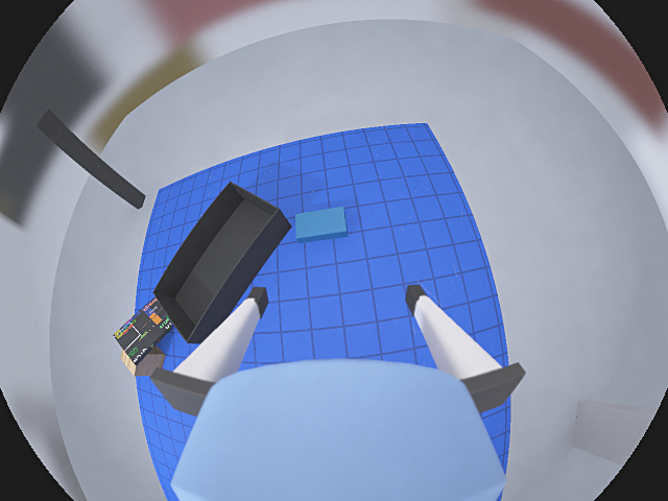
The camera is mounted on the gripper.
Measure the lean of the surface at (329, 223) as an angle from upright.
Around 90°.

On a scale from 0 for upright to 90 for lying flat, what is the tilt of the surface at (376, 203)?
Around 90°.

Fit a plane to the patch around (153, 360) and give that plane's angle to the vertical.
Around 0°.

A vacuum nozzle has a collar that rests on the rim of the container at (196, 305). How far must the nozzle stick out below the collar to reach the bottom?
Around 5 cm.

